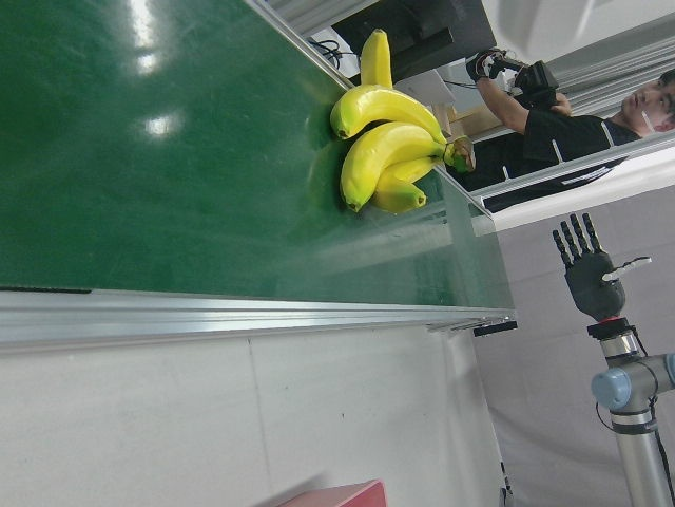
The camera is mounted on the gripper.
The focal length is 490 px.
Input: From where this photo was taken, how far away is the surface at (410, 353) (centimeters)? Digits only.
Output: 110.7
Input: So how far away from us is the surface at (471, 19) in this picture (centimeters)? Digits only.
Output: 117.4
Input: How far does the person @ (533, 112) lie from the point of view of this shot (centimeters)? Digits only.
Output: 171.6
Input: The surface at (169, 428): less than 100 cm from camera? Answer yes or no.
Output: Yes.
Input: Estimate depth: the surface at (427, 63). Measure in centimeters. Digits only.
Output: 134.2
